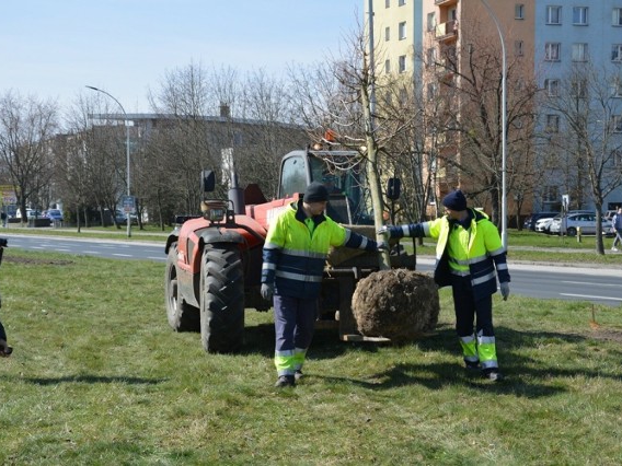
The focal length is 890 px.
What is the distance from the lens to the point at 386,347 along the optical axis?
9577 mm

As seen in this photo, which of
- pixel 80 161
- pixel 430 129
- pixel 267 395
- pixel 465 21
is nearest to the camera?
pixel 267 395

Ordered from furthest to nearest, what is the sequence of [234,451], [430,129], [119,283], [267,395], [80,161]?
[80,161] > [430,129] > [119,283] > [267,395] > [234,451]

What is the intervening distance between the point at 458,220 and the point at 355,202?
75.9 inches

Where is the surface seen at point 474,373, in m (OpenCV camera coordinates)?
(1.53, 1.32, 8.29)

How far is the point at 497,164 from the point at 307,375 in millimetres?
32743

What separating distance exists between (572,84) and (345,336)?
115 ft

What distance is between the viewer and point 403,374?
27.5 feet

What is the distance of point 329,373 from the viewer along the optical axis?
863 cm

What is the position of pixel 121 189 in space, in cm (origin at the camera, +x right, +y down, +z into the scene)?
(-1561, -355, 7301)

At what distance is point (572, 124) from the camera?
37055 mm

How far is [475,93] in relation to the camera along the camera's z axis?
42.1 meters

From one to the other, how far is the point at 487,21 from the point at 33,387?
48953 millimetres

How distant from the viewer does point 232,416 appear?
277 inches

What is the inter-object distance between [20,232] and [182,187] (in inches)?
760

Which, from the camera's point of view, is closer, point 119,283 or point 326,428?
point 326,428

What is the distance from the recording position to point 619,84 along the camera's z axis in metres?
36.4

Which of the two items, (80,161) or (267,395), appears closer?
(267,395)

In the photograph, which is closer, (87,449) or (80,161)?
(87,449)

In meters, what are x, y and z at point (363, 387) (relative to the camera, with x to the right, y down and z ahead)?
(0.47, 1.39, 7.96)

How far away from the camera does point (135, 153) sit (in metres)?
65.3

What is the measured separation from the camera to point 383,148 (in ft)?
33.5

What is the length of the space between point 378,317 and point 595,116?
124 feet
